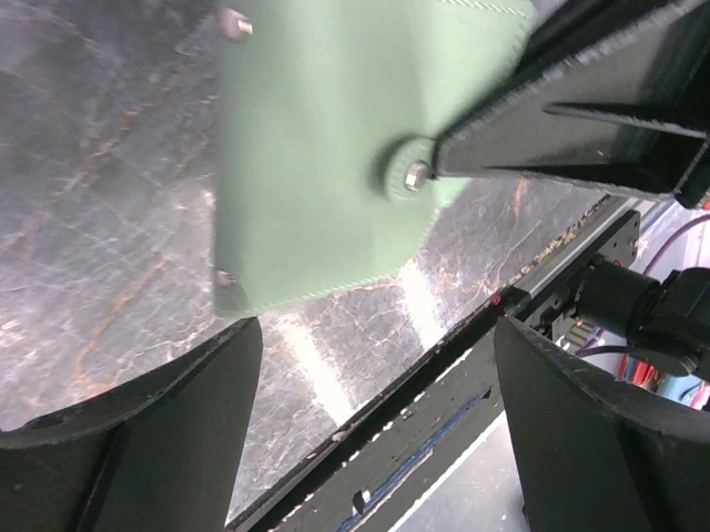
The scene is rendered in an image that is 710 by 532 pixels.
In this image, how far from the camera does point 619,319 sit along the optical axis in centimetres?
41.3

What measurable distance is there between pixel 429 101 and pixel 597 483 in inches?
4.03

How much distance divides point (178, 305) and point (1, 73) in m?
0.11

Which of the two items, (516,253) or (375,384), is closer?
(375,384)

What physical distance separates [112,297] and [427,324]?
21.0 centimetres

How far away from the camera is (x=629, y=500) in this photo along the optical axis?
67mm

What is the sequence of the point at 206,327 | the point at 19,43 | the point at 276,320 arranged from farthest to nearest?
the point at 276,320
the point at 206,327
the point at 19,43

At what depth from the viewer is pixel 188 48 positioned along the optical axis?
0.19 metres

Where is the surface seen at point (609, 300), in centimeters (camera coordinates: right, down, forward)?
(23.1, 3.2, 42.0)

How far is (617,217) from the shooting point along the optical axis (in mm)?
473

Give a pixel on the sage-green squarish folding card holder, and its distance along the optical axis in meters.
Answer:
(327, 144), 0.130 meters

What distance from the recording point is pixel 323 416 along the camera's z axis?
316 millimetres

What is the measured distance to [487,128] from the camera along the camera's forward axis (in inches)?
5.49

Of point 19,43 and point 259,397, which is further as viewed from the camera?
point 259,397

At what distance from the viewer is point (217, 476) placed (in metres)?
0.11

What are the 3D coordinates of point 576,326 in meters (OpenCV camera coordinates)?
(0.223, 0.061, 0.470)

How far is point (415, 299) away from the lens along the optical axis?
1.082 feet

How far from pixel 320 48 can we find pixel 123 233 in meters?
0.13
